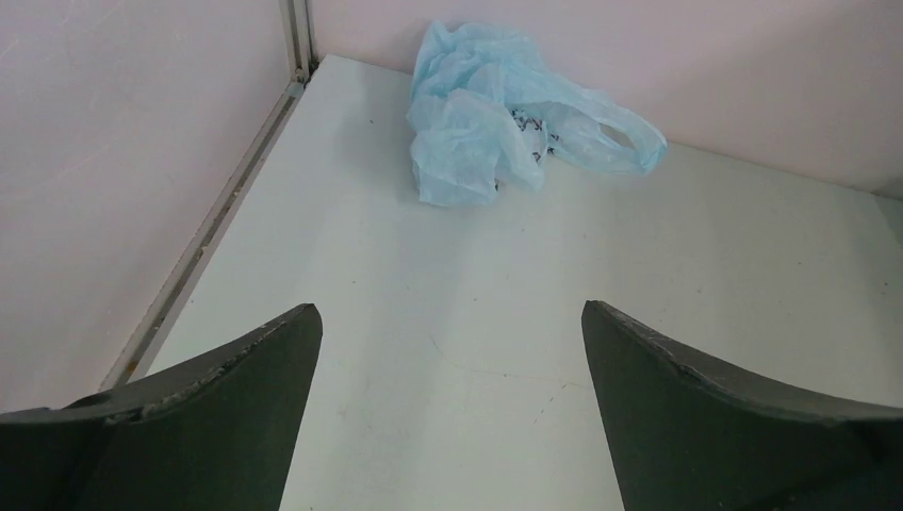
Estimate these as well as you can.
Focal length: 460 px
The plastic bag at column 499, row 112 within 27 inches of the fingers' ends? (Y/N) Y
